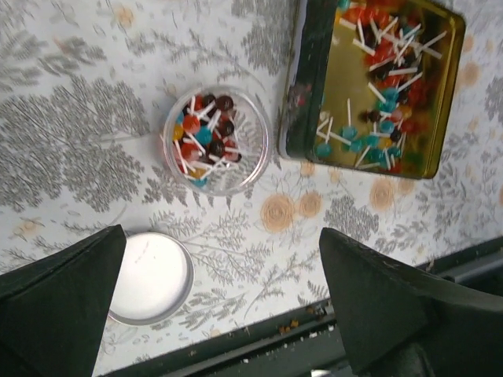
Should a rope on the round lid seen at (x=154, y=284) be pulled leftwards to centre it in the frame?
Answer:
no
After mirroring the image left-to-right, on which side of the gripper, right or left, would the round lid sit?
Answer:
right
